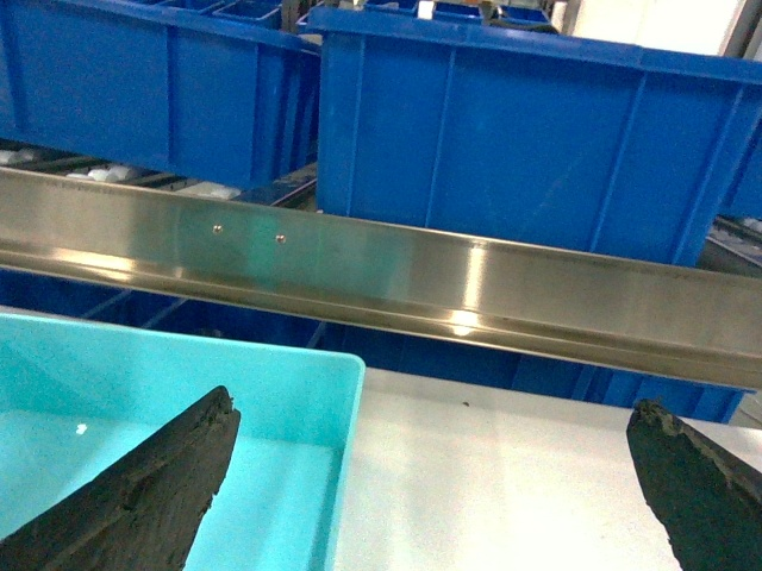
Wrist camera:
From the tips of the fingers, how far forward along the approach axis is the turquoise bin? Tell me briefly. Approximately 8.9 inches.
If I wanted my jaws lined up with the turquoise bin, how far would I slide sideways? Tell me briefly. Best guess: 10.6 inches to the left.
